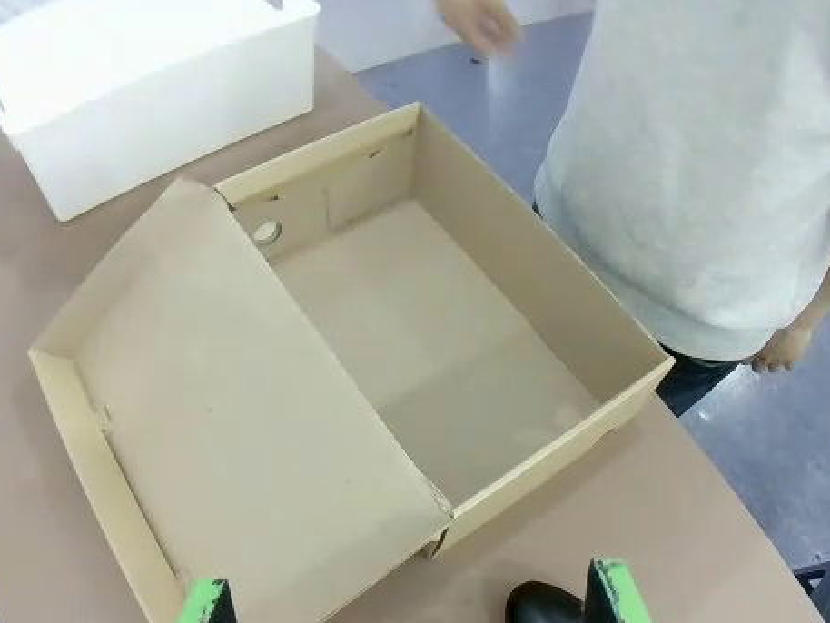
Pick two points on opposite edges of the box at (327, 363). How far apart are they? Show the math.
Actual size: about 33.3 cm
Edge pixels: (216, 188), (445, 548)
Size in the image = sqrt((445 - 216)^2 + (548 - 188)^2) = 427 px
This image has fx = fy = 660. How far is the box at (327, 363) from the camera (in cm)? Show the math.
Depth = focal length * actual size / size in the image = 660 * 33.3 / 427 = 51.5 cm
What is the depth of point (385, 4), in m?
2.51
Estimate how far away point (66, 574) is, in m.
0.49
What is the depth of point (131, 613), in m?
0.47
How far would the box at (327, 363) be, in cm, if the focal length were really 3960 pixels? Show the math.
Depth = focal length * actual size / size in the image = 3960 * 33.3 / 427 = 308.8 cm
